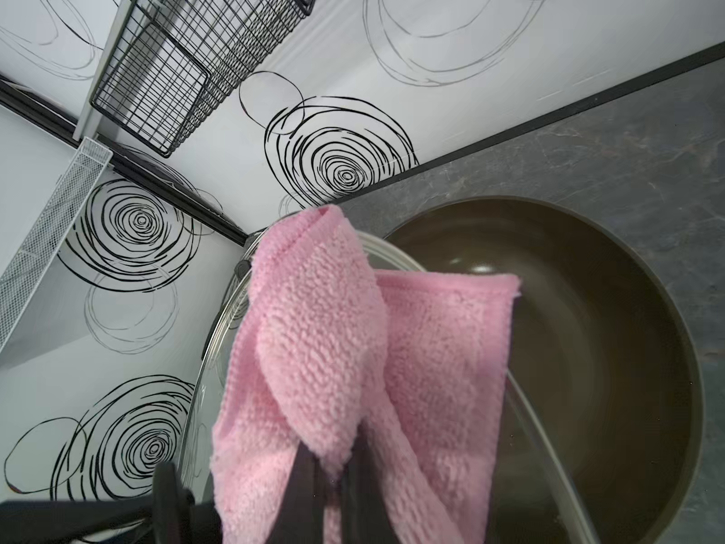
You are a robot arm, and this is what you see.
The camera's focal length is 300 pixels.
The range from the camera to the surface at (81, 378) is 576 millimeters.
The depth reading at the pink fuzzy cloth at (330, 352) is 79 millimeters.
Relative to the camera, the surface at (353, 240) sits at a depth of 95 millimeters.
